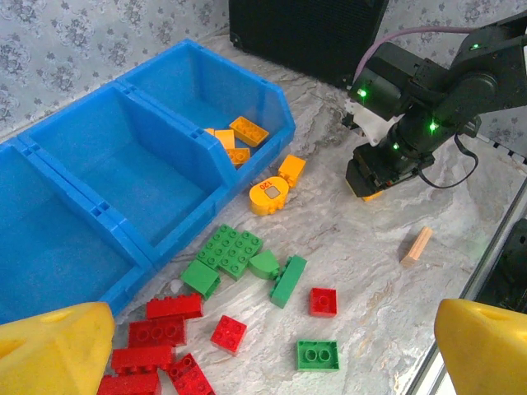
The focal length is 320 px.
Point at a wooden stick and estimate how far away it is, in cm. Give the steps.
Location: (416, 246)
Edges: (406, 266), (430, 228)
Apparent size = sqrt((430 - 406)^2 + (266 - 228)^2) = 45 px
Physical size ≈ 6.5 cm
Depth = focal length * physical size / apparent size = 320 * 6.5 / 45 = 46.2 cm
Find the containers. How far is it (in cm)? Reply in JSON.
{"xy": [107, 214], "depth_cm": 35.8}
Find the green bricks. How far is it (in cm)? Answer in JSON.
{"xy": [234, 247], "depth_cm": 44.4}
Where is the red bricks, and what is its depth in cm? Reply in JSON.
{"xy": [156, 341], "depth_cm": 37.2}
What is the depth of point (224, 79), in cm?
54.8
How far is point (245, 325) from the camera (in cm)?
37.0
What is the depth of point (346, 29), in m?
0.57
